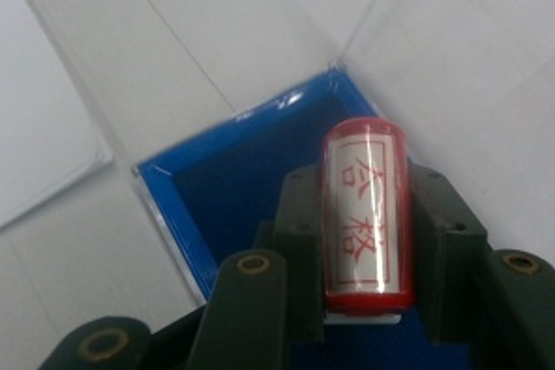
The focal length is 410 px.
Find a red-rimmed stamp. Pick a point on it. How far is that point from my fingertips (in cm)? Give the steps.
Where the fingertips would meet: at (357, 199), depth ≈ 11.2 cm
Red-rimmed stamp: at (360, 220), depth ≈ 8.8 cm
Forward = object depth - fingertip depth = 8.8 - 11.2 = -2.4 cm
Right of the fingertips ≈ -0.1 cm
Down from the fingertips ≈ 0.3 cm
Total distance = sqrt(forward^2 + right^2 + down^2) = sqrt((-2.4)^2 + (-0.1)^2 + 0.3^2) = 2.4 cm
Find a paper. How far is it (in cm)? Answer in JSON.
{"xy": [4, 111], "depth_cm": 15.5}
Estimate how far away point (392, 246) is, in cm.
8.7
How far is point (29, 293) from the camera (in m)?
0.134
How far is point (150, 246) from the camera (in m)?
0.143
